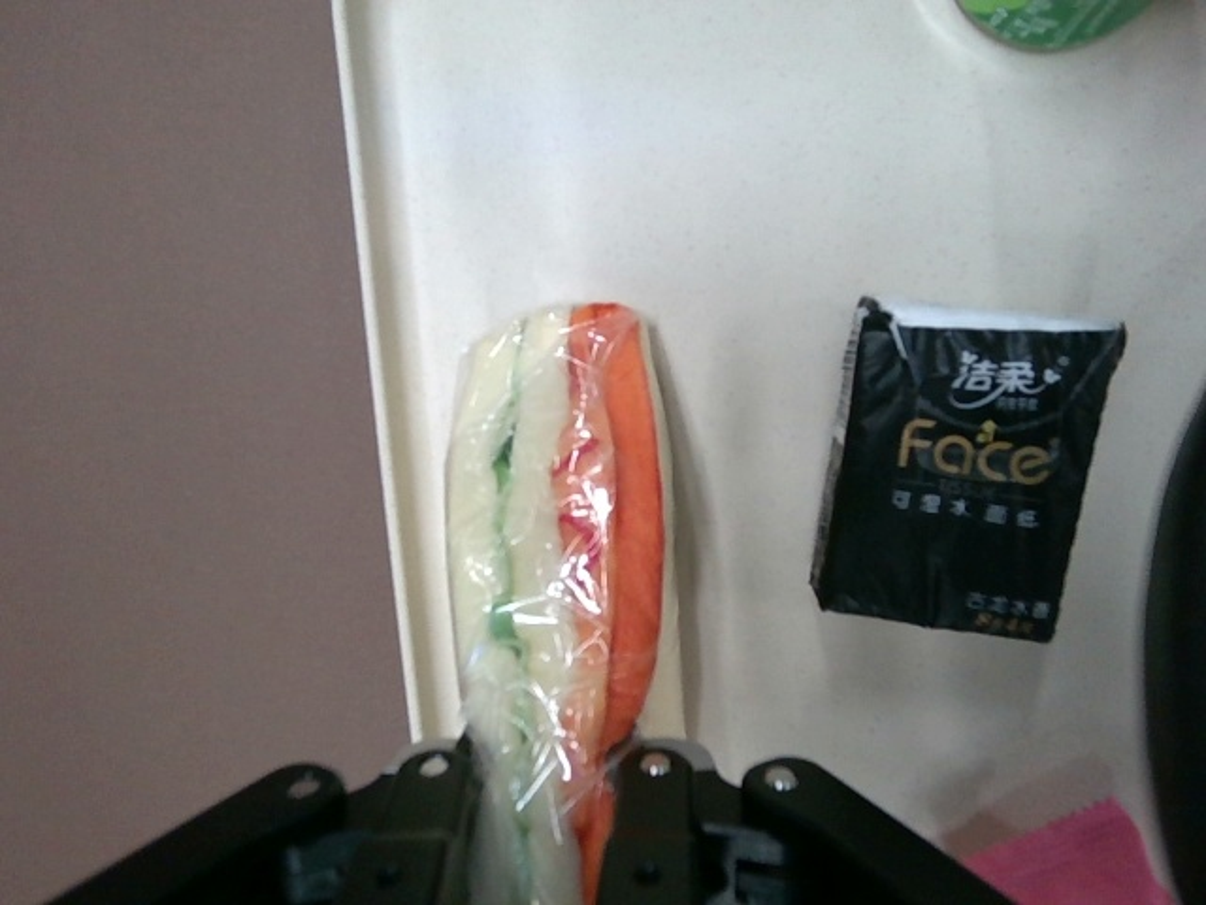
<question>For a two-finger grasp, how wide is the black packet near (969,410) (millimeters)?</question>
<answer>Around 52 millimeters across.</answer>
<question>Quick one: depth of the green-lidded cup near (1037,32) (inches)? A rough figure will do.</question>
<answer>Approximately 6 inches.</answer>
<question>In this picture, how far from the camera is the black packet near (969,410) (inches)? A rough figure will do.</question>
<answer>Roughly 6 inches from the viewpoint.</answer>
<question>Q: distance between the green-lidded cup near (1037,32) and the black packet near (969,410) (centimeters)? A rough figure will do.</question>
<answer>About 9 centimeters apart.</answer>
